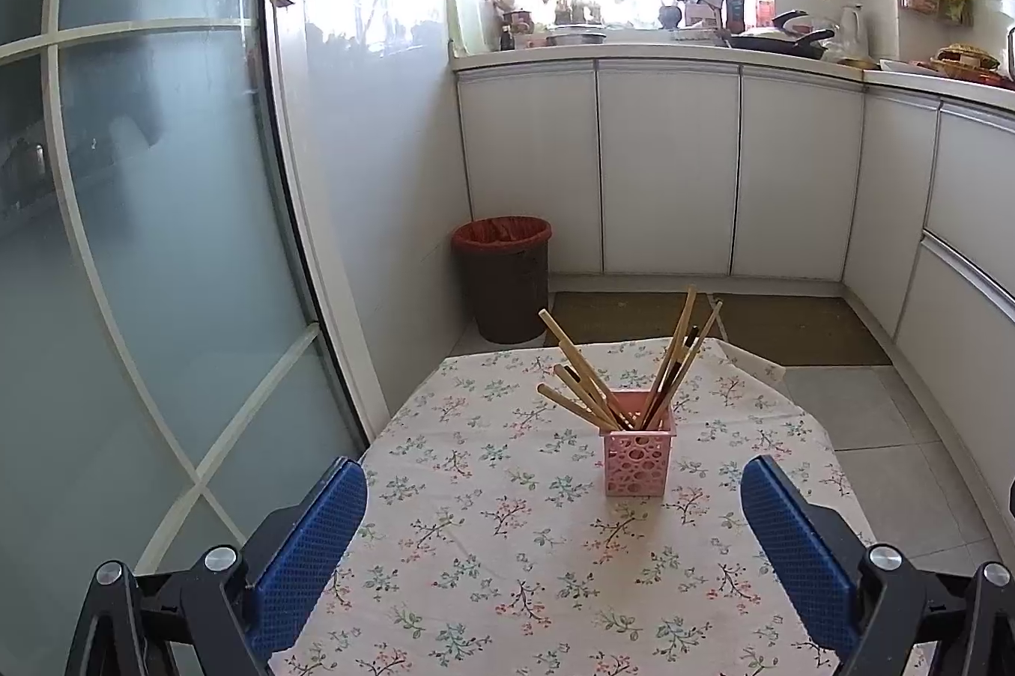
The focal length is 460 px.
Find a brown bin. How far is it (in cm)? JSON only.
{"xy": [500, 251], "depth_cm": 111.7}
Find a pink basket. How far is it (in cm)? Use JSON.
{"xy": [637, 458], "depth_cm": 46.5}
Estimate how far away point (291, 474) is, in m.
0.441
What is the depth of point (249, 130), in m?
0.360
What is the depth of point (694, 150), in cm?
118.7
